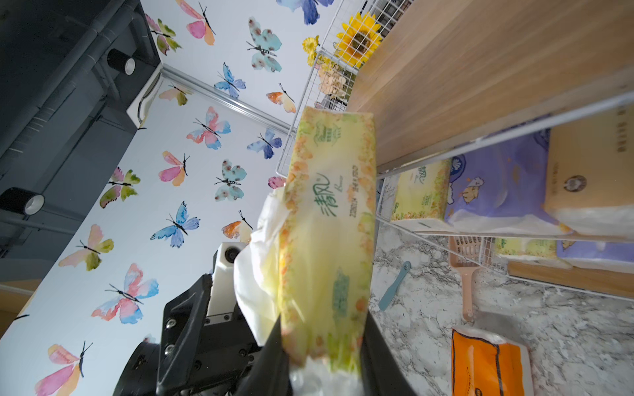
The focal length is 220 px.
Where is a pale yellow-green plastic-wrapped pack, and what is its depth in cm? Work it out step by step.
Position in the image: (327, 234)
Endpoints: (279, 237), (373, 244)
Span in the image = √((373 − 279)² + (244 − 237)²) = 94 px
Physical span ≈ 3.3 cm
Depth = focal length × physical span / span in the image = 220 × 3.3 / 94 = 7.7 cm
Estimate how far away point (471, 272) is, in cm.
47.8
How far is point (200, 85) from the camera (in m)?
0.79
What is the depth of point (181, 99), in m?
0.79
